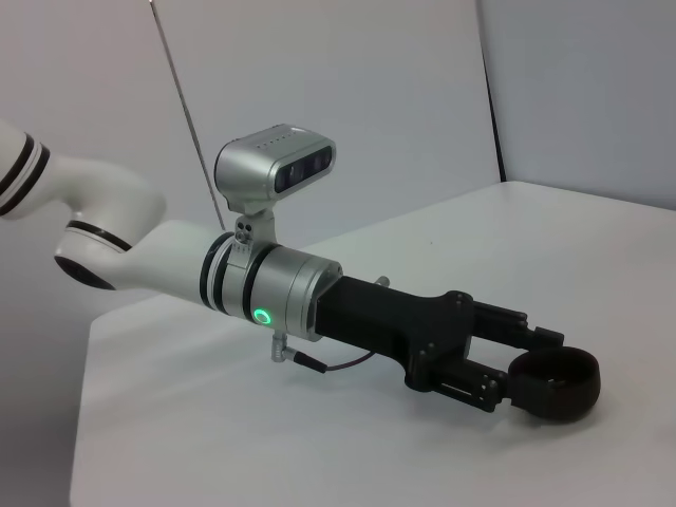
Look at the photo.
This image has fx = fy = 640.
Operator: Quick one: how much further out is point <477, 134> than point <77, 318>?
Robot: 12.9 cm
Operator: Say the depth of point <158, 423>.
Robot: 49.2 cm
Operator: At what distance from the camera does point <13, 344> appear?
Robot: 73.7 cm
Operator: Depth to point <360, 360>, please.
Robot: 51.2 cm
